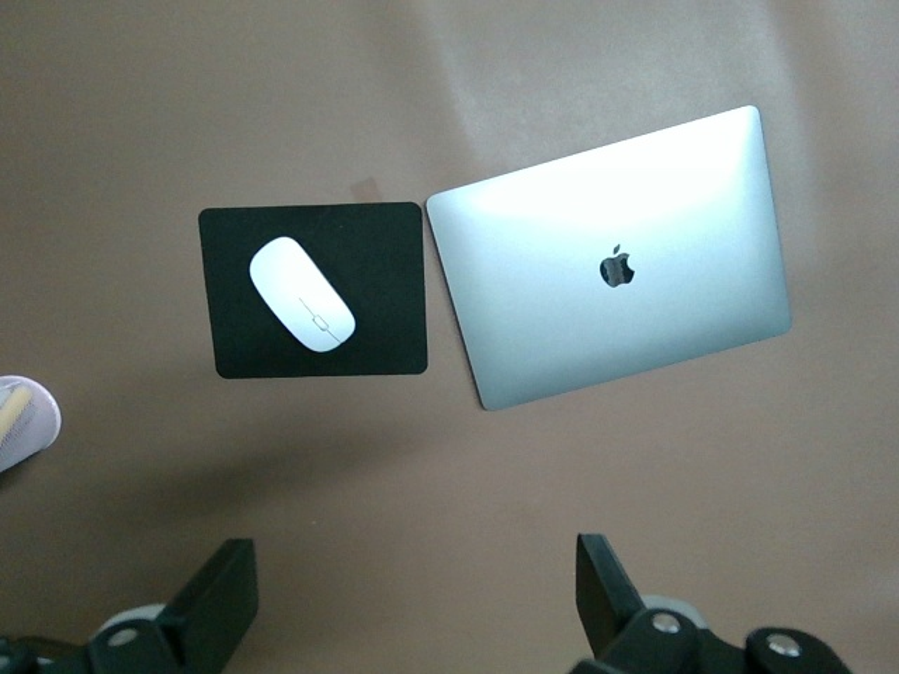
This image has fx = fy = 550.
Prompt: Alignment to the silver-grey laptop @ (618,274), two components please: lateral and vertical. [m]
Response: Jog 0.162 metres to the right and 0.096 metres up.

Prompt: distance from camera to the silver-grey laptop @ (618,274) (m)?
Response: It's roughly 0.504 metres from the lens.

